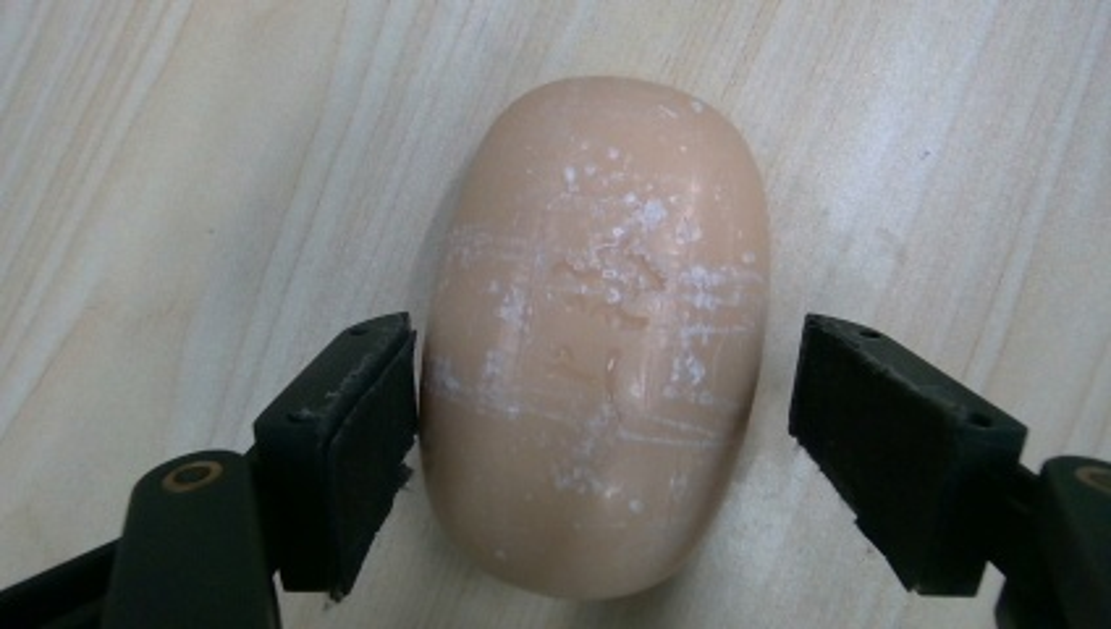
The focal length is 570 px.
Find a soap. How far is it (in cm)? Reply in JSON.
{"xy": [596, 336], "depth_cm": 8.8}
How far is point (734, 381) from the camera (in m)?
0.093
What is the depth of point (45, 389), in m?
0.118
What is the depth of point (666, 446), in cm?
9.0
